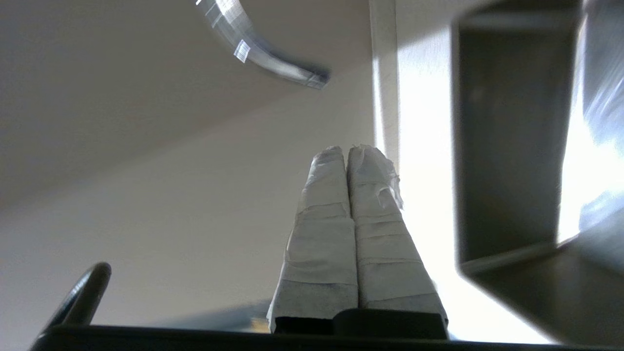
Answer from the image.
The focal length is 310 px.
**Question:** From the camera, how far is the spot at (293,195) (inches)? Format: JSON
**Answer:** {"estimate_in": 25.1}

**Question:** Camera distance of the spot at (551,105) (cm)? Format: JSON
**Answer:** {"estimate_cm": 50.1}

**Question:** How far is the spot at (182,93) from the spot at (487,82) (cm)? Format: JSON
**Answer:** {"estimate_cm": 50.1}

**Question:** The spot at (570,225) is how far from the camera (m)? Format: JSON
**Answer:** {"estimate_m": 0.529}

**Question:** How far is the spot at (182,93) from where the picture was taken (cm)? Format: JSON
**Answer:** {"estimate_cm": 55.0}

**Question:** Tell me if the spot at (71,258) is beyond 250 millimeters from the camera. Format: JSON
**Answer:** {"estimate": true}

